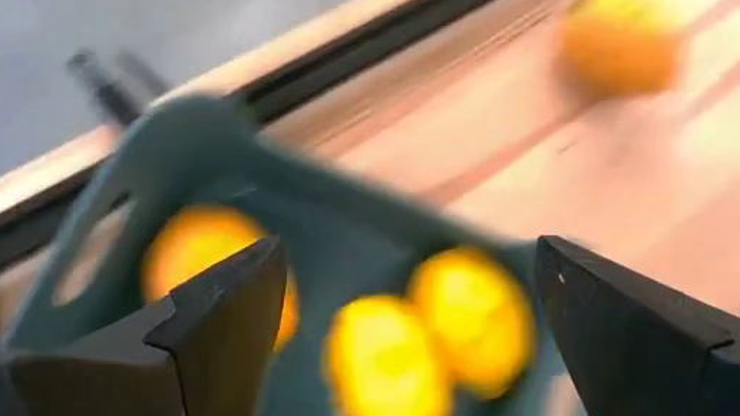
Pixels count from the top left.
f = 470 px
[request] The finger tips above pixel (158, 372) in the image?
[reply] Yes.
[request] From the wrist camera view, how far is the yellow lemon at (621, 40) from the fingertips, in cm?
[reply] 22.2 cm.
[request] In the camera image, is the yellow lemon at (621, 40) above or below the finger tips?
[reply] Above.
